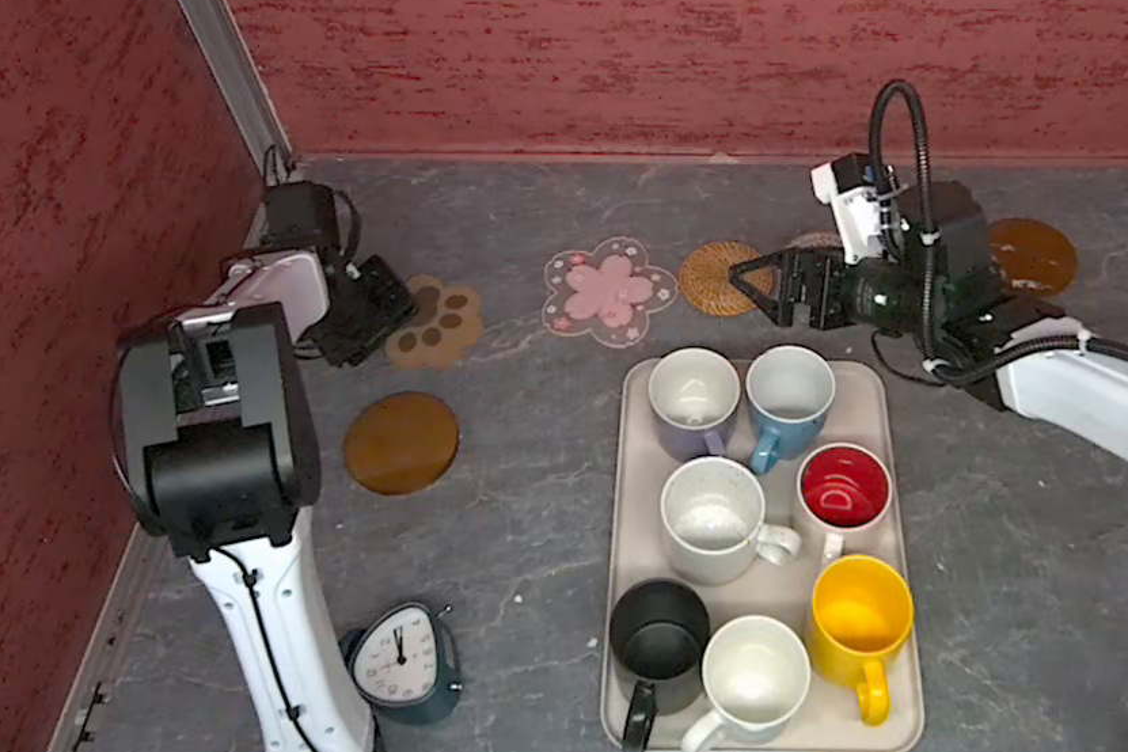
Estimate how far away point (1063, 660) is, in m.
0.86
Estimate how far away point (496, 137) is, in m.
1.25
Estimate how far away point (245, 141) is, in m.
1.22
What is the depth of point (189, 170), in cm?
108.1
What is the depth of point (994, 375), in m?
0.69
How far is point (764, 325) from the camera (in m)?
1.09
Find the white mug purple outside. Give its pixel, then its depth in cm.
(694, 392), 98.9 cm
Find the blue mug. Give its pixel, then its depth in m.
(792, 390), 0.957 m
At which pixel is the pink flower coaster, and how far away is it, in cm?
(608, 292), 111.3 cm
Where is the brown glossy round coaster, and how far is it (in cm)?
(1030, 254), 113.6 cm
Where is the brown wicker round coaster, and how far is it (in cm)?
(706, 281), 111.4 cm
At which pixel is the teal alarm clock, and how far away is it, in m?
(403, 657), 0.818 m
